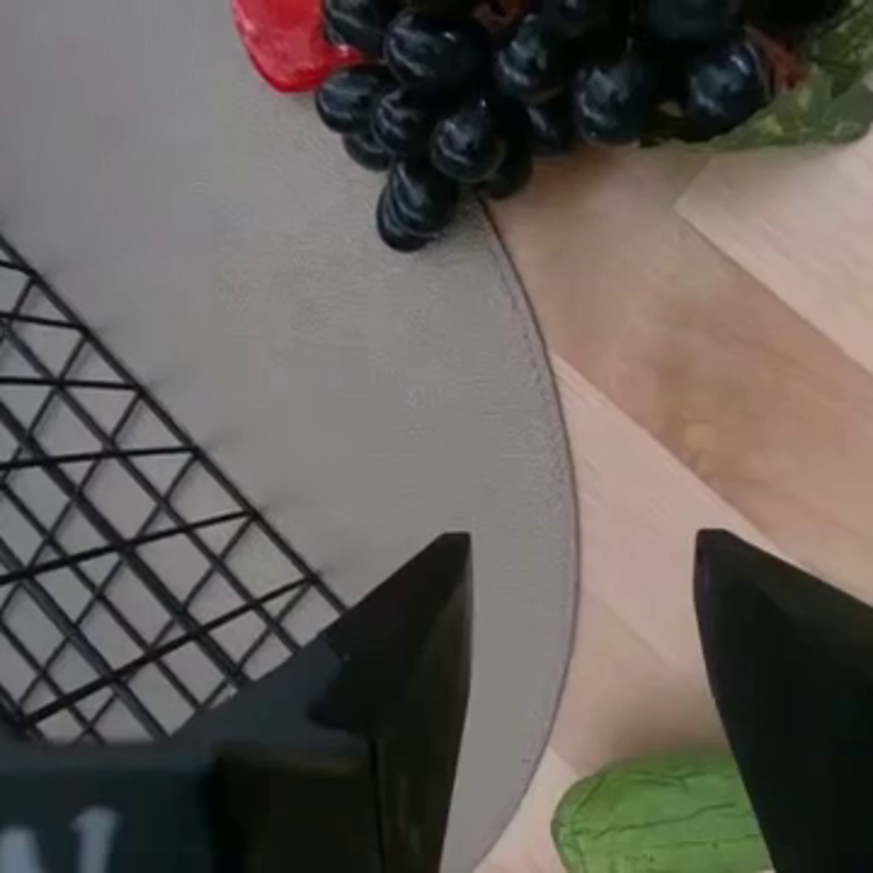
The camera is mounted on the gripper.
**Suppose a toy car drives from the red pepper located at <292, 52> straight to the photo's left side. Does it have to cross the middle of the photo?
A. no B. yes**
A

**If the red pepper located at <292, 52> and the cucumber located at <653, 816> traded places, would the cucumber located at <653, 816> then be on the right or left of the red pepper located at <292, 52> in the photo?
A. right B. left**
B

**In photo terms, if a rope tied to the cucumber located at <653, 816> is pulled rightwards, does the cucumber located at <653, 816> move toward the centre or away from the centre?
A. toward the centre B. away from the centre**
B

